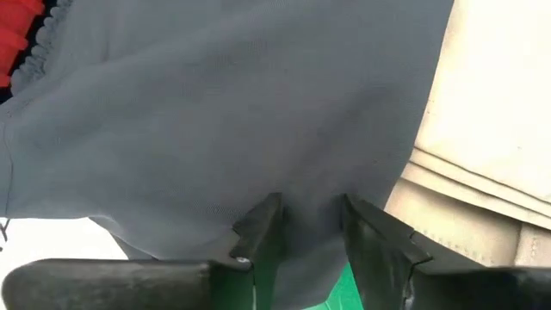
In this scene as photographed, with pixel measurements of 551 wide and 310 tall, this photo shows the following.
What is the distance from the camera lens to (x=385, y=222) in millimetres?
79

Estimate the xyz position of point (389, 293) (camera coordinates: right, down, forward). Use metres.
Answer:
(0.027, 0.033, 0.067)

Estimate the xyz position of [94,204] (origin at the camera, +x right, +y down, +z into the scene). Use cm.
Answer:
(-8.6, 2.2, 13.0)

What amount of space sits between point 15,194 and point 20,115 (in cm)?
3.9

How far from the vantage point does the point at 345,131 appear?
11.3cm

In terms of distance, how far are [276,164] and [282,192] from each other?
0.46 inches

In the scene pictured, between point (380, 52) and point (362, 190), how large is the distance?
56 millimetres

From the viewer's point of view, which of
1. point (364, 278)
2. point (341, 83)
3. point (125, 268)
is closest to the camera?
point (125, 268)

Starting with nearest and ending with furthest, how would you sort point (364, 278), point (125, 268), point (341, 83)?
point (125, 268), point (364, 278), point (341, 83)

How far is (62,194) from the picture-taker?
0.132 m

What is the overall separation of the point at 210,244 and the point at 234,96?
74 mm

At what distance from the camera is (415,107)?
0.112 metres

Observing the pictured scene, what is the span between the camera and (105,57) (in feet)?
0.474

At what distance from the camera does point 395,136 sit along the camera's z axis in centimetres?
11.2

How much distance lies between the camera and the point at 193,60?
4.83 inches

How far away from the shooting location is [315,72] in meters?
0.116

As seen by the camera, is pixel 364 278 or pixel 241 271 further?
pixel 364 278

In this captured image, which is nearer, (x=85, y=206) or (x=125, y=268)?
(x=125, y=268)

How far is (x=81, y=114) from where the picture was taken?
130 millimetres

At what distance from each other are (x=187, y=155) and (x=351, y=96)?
7.4cm

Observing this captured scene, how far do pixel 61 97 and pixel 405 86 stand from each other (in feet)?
0.507

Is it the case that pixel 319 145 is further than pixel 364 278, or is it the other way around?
pixel 319 145

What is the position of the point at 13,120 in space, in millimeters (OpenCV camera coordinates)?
(-128, -18, 133)
